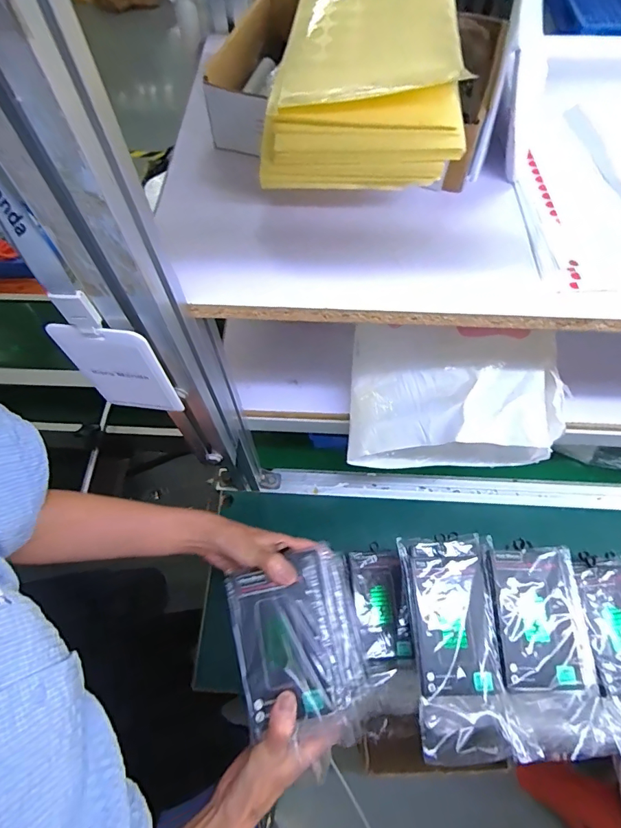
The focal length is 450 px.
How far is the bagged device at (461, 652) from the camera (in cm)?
48.0
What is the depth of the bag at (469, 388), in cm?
52.1
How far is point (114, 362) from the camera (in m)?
0.331
